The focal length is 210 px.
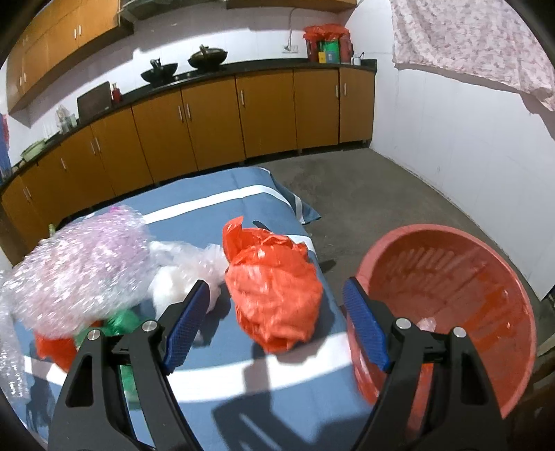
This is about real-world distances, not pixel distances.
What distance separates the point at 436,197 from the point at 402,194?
10.75 inches

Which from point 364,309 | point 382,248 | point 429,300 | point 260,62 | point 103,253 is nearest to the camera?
point 364,309

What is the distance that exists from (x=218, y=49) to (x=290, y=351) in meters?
1.783

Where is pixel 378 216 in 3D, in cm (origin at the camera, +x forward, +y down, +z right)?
(103.8, -5.0, 52.9)

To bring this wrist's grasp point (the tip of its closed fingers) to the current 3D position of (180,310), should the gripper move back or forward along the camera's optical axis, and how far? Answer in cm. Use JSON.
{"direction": "back", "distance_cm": 4.8}

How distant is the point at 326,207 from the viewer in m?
1.130

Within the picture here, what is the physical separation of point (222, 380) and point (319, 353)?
7.7 cm

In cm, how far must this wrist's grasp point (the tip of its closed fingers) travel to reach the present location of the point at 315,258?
10.5

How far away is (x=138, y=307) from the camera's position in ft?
0.582

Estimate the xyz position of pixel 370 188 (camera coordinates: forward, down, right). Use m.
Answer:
(1.250, -0.236, 0.586)

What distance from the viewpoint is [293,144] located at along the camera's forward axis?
1593mm

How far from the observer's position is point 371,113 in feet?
5.122

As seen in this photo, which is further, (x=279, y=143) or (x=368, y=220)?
(x=279, y=143)

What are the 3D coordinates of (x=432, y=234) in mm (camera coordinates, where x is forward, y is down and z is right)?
(237, 12, 213)

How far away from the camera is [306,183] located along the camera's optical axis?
52.87 inches

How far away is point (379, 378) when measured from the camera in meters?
0.109

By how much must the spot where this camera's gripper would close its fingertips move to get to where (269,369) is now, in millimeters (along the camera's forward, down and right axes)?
(3, 70, -7)

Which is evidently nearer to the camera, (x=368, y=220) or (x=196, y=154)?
(x=368, y=220)

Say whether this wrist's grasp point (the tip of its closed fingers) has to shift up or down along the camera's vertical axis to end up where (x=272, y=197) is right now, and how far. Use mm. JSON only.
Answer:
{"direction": "up", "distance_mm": 79}

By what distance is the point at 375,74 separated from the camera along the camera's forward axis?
4.349 ft

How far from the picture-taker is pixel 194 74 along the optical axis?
122.2 centimetres

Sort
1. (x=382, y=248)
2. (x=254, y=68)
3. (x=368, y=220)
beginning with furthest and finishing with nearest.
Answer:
(x=254, y=68) → (x=368, y=220) → (x=382, y=248)

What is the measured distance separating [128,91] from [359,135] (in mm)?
2146

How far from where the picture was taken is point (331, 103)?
143.7 cm

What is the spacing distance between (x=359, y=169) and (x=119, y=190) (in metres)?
1.879

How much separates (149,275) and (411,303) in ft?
1.234

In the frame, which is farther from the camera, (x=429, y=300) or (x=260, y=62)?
(x=260, y=62)
